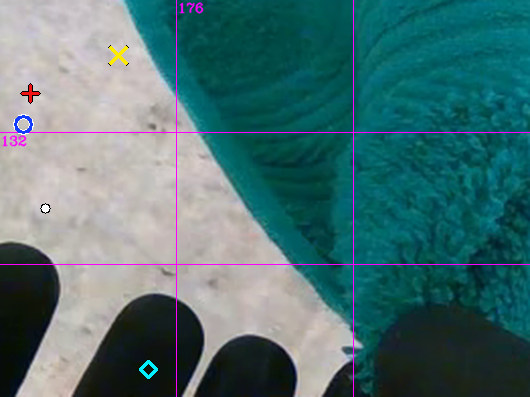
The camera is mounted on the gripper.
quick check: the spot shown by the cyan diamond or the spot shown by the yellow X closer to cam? the spot shown by the cyan diamond
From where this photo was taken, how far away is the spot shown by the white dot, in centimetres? 61.3 cm
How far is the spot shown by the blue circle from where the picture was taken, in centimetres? 61.3 cm
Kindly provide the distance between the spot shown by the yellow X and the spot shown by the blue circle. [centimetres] 9.3 cm
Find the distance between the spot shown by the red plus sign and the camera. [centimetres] 61.7 cm
